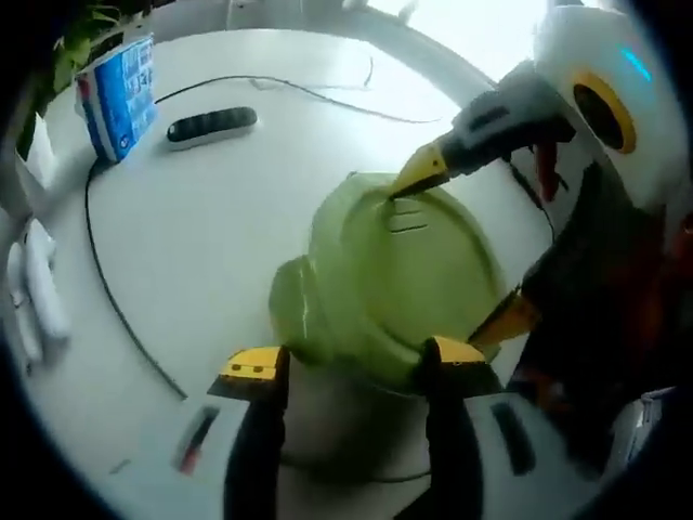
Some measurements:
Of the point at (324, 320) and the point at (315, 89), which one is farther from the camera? The point at (315, 89)
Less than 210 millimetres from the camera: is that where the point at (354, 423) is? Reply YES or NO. YES
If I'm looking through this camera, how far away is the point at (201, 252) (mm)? 165 millimetres
